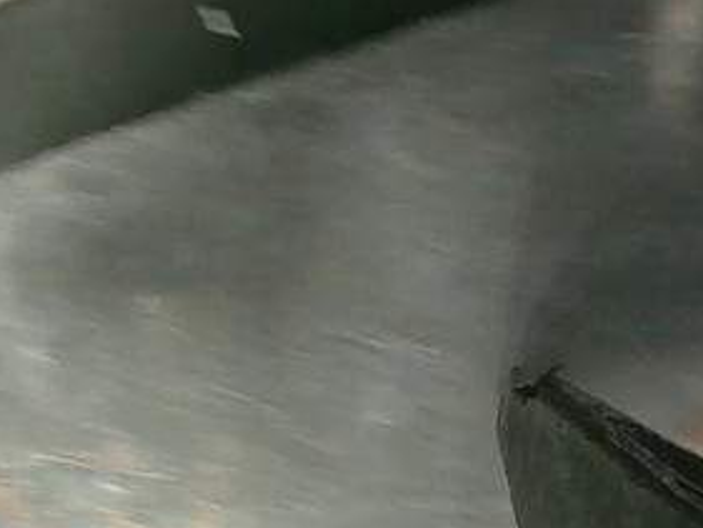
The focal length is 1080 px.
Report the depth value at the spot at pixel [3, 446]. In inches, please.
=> Maybe 7.0 in.
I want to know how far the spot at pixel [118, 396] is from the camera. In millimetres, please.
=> Roughly 170 mm.
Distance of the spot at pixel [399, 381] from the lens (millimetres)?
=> The depth is 161 mm.
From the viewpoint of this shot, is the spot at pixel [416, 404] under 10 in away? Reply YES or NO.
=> YES
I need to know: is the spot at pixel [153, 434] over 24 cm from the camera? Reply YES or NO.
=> NO
